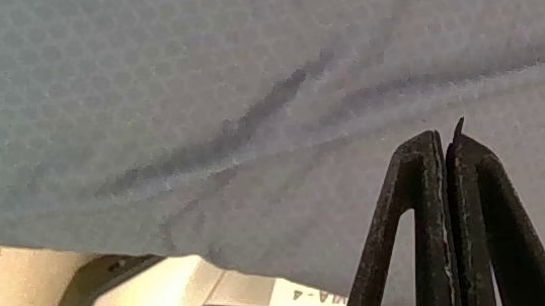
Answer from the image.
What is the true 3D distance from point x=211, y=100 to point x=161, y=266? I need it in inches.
Around 15.2 inches

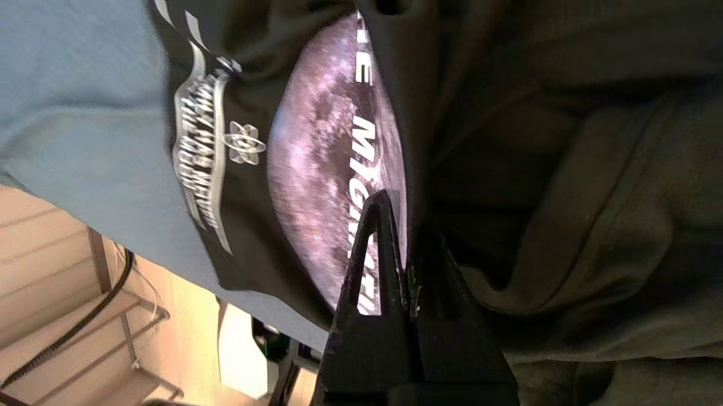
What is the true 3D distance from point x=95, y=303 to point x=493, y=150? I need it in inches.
Around 71.5 inches

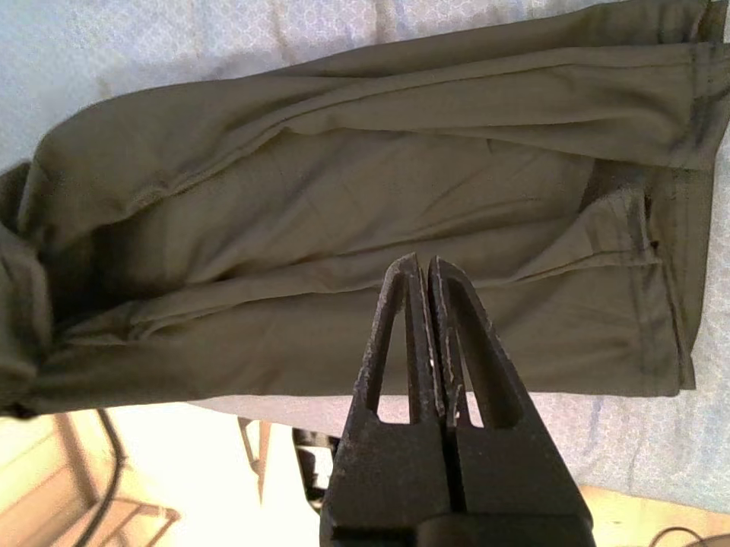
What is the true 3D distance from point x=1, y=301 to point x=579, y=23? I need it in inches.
Around 15.4 inches

